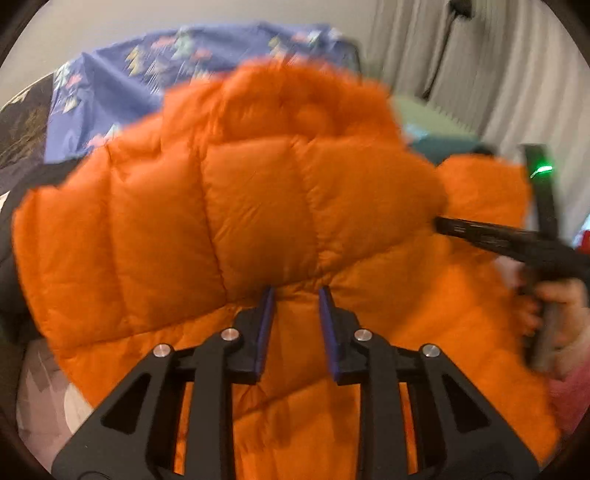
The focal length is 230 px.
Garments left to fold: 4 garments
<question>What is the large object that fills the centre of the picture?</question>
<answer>It is an orange quilted, padded item that looks like a puffer garment.</answer>
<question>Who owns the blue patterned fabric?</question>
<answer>The photo cannot show that.</answer>
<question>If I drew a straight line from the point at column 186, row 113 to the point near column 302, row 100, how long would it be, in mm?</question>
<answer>85 millimetres</answer>
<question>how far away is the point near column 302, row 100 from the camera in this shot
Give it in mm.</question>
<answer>147 millimetres</answer>
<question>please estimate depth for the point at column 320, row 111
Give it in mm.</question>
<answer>154 millimetres</answer>
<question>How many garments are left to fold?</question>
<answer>4 garments.</answer>
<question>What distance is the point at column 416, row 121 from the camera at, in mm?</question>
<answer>812 millimetres</answer>
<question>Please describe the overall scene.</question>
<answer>A bright orange quilted item is held up in front of the camera, with black gripper jaws at the bottom of the view. On the right, a hand holds a black device with a small green light. Behind them are a blue patterned fabric, other dark fabrics and a pale, curtain-like surface.</answer>
